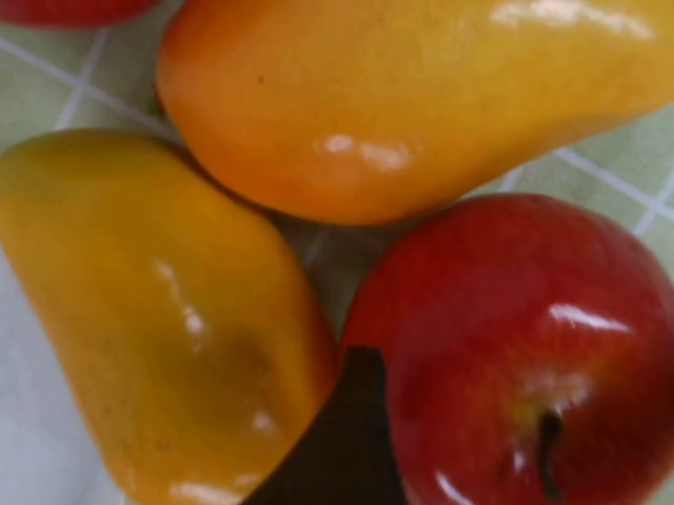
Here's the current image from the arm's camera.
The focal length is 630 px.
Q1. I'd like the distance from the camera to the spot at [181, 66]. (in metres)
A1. 0.139

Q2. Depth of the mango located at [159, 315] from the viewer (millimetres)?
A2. 145

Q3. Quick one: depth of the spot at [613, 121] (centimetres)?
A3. 13.7

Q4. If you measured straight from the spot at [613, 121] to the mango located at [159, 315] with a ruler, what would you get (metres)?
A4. 0.108

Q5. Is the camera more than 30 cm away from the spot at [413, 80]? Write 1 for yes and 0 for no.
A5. 0

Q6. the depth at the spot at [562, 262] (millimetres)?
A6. 128

